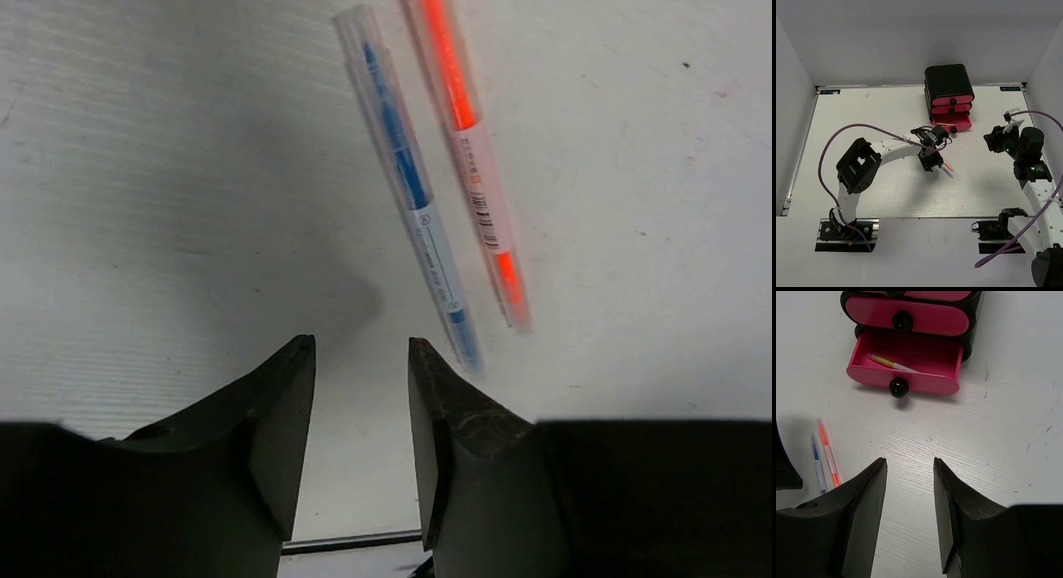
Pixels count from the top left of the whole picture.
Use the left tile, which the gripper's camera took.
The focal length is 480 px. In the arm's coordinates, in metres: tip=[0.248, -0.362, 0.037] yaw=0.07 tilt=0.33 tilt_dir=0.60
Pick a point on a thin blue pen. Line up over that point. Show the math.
Thin blue pen: pixel (410, 192)
Where the gripper would land: (343, 299)
Error right in the image: about 0.022 m
Error up in the image: about 0.041 m
Image right, in the arm's axes = (cos(yaw), sin(yaw)) = (cos(0.07), sin(0.07)) = (0.998, 0.070)
Image up, in the arm's axes = (-sin(yaw), cos(yaw)) = (-0.070, 0.998)
Move = error right * image right + error up * image up = 0.022 * (0.998, 0.070) + 0.041 * (-0.070, 0.998) = (0.019, 0.042) m
New position = tip + move = (0.248, -0.362) + (0.019, 0.042) = (0.267, -0.320) m
Distance to move = sqrt(0.019^2 + 0.042^2) = 0.046 m
Lined up before moving (within 0.02 m)? 0.046 >= 0.02, so no
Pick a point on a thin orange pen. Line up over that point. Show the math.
Thin orange pen: pixel (466, 132)
Where the gripper would land: (343, 299)
Error right in the image: about 0.036 m
Error up in the image: about 0.058 m
Image right, in the arm's axes = (cos(yaw), sin(yaw)) = (cos(0.07), sin(0.07)) = (0.998, 0.070)
Image up, in the arm's axes = (-sin(yaw), cos(yaw)) = (-0.070, 0.998)
Move = error right * image right + error up * image up = 0.036 * (0.998, 0.070) + 0.058 * (-0.070, 0.998) = (0.032, 0.060) m
New position = tip + move = (0.248, -0.362) + (0.032, 0.060) = (0.280, -0.302) m
Distance to move = sqrt(0.032^2 + 0.060^2) = 0.068 m
Lined up before moving (within 0.02 m)? 0.068 >= 0.02, so no
